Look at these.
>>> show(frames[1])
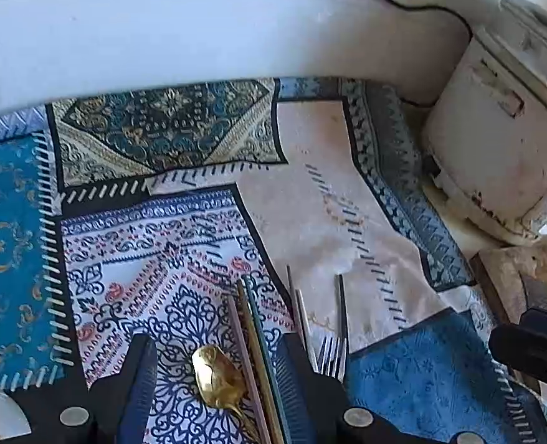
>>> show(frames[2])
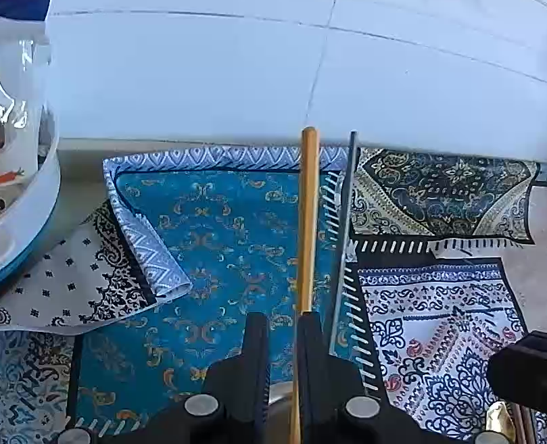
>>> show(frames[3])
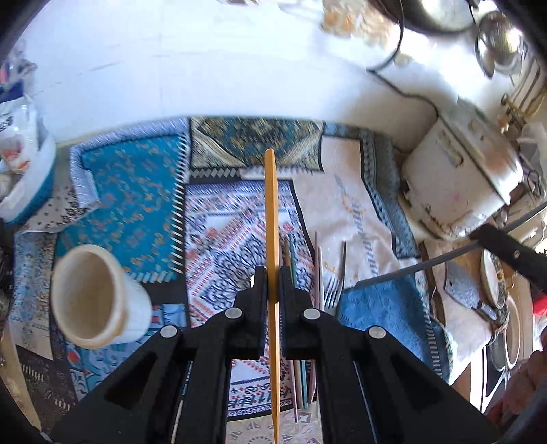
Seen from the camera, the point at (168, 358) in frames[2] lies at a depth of 28.5 cm.
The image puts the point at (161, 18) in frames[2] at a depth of 28.5 cm.
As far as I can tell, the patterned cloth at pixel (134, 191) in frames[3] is 26.8 cm from the camera.
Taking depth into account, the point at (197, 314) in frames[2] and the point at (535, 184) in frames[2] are 41.4 cm apart.
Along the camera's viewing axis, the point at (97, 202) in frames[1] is 32.2 cm out.
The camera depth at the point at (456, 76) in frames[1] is 42.9 cm.
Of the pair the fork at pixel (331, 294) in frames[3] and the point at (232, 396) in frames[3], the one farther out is the fork at pixel (331, 294) in frames[3].
